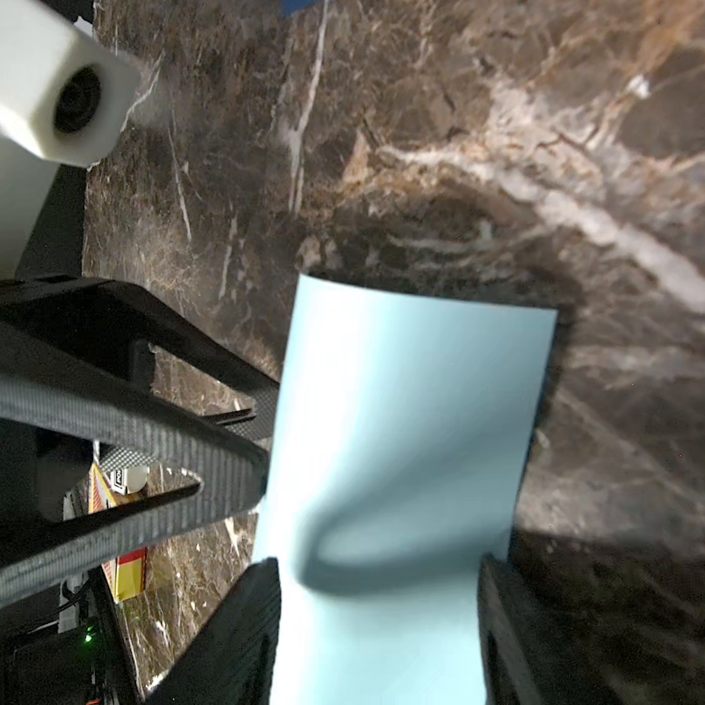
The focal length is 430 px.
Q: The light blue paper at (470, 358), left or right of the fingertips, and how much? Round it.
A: right by 0.02 metres
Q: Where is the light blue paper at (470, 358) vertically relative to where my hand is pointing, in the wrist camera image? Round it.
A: up by 0.04 metres
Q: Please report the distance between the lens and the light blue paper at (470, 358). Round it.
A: 0.09 metres
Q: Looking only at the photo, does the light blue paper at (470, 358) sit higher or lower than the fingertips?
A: higher
